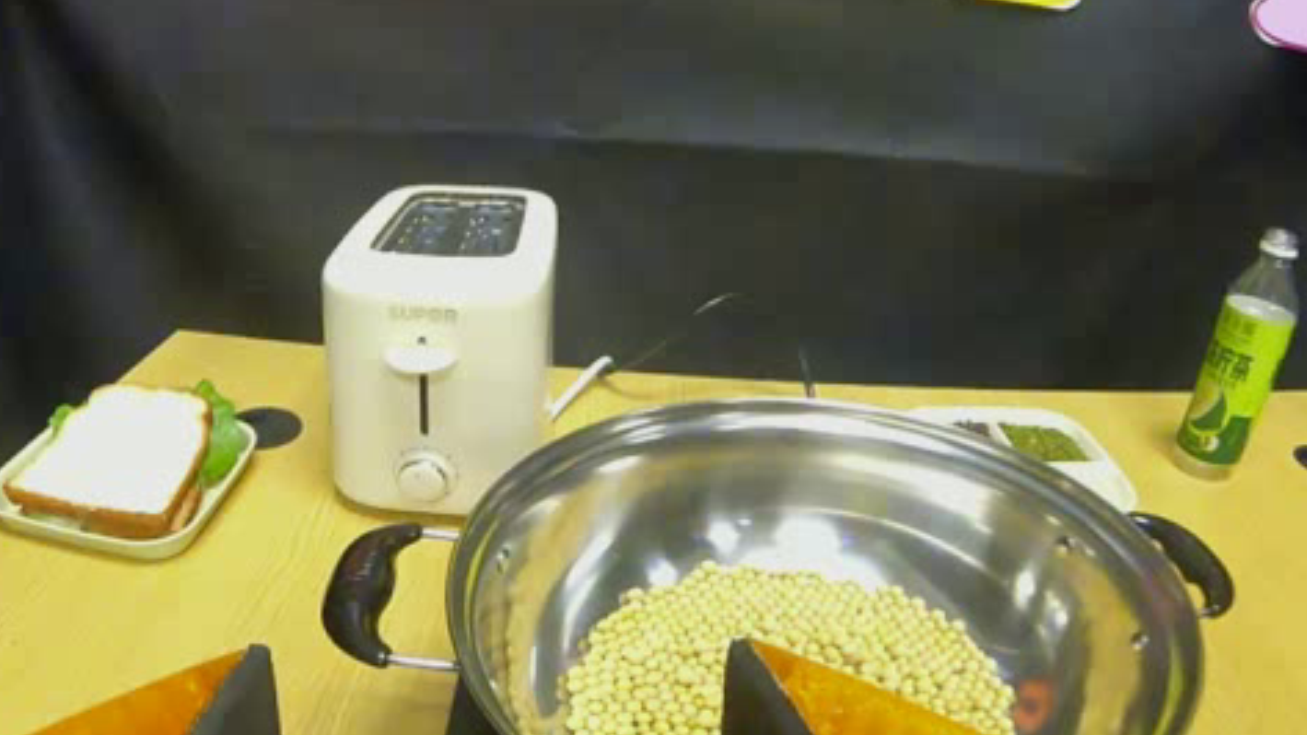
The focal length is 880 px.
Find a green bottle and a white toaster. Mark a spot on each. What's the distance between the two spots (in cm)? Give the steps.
Green bottle: pixel (1253, 335), depth ~ 46.4 cm
White toaster: pixel (440, 274), depth ~ 44.7 cm
Difference in the image plane ~ 55.4 cm
Depth difference = 46.4 - 44.7 = 1.7 cm
Distance = sqrt(difference in the image plane**2 + depth difference**2) = sqrt(55.4**2 + 1.7**2) = 55.4 cm
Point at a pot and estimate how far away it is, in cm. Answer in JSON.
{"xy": [772, 482], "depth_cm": 37.9}
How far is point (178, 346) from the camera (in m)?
0.69
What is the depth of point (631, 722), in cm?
27.8
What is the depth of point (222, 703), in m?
0.12
